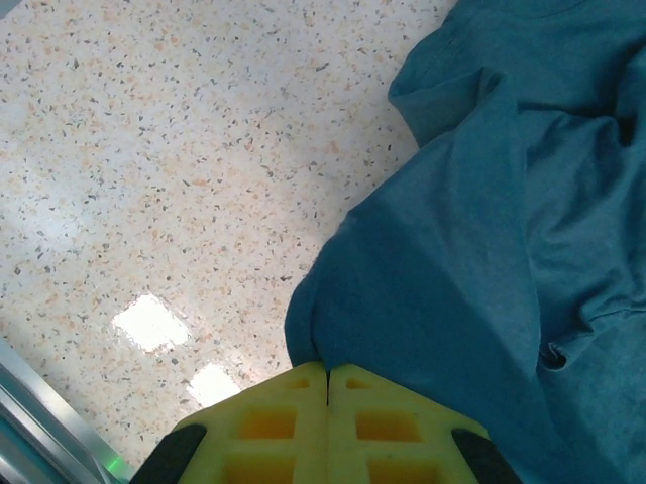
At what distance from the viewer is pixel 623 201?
21.3 centimetres

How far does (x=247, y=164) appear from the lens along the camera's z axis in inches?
8.55

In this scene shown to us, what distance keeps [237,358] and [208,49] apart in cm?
17.1

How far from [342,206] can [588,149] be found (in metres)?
0.140

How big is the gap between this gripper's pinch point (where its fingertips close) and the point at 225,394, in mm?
147

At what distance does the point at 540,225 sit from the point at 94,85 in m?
0.254

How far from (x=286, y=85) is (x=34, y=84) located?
0.443 ft

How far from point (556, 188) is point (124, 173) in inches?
9.31

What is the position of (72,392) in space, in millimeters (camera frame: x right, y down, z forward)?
(-138, 83, 214)

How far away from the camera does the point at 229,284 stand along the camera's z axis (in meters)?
0.218

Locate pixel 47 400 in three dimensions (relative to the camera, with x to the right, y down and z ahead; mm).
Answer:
(-152, 88, 214)

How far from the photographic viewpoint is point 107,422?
215 millimetres

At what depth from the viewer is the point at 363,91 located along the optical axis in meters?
0.220

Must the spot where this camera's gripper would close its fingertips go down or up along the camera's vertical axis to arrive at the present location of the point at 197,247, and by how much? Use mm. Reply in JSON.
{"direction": "up", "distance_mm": 31}

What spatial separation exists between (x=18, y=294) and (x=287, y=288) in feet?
0.479

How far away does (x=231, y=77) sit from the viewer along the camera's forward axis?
8.47 inches

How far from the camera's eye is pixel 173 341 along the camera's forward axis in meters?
0.217

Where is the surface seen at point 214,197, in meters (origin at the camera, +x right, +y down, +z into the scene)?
(-0.060, -0.024, 0.217)

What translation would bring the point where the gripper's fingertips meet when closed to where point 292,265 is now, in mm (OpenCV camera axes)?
(-18, -21, 127)

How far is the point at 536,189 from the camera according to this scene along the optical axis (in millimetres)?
211

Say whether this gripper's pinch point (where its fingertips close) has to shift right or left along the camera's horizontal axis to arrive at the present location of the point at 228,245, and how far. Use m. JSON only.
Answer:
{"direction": "left", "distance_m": 0.054}

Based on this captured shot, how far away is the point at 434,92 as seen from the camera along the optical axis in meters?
0.208
